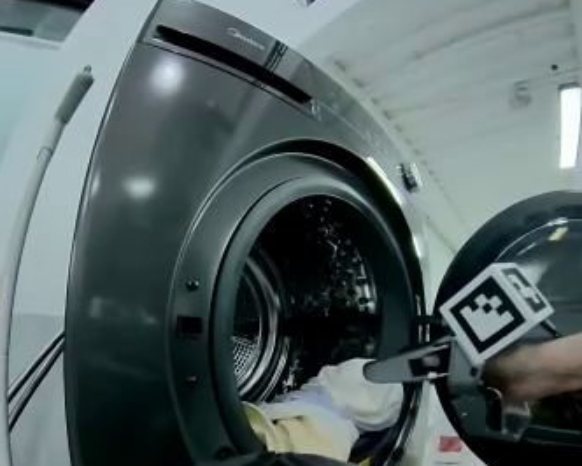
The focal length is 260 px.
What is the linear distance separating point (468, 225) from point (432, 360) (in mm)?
5845

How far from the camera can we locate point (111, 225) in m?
0.149

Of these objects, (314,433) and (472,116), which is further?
(472,116)

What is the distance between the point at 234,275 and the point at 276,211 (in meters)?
0.082

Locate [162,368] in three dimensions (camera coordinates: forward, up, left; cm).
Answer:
(14.2, -8.3, 8.4)

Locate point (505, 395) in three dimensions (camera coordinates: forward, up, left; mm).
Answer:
(185, -134, -212)

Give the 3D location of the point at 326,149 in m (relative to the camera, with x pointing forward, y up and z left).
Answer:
(0.334, 0.101, -0.043)

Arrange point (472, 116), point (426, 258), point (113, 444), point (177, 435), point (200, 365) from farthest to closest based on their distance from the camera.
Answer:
1. point (472, 116)
2. point (426, 258)
3. point (200, 365)
4. point (177, 435)
5. point (113, 444)

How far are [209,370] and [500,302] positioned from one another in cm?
24.6

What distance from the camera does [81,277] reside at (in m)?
0.128

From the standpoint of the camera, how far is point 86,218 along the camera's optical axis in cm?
14.1

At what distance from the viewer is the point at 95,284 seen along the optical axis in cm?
13.3

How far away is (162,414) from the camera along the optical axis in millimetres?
131

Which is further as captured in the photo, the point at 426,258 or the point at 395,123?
the point at 395,123

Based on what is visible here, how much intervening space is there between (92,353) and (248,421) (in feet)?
0.451

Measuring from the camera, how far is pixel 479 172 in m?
3.485

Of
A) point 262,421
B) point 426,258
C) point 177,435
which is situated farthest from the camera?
point 426,258

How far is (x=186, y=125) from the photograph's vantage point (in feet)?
0.675

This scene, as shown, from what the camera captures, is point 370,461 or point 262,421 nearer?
point 262,421

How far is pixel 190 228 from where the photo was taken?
18.4 cm

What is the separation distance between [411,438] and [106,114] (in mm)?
603

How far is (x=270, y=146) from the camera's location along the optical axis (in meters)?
0.259

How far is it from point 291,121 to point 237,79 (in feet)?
0.224
